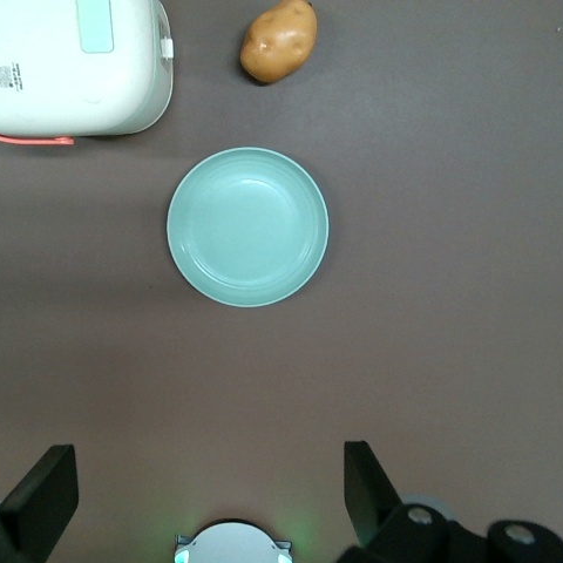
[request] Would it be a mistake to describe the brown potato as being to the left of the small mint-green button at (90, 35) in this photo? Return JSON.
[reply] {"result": "yes"}
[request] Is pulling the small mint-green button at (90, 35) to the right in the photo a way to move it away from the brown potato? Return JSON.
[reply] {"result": "no"}
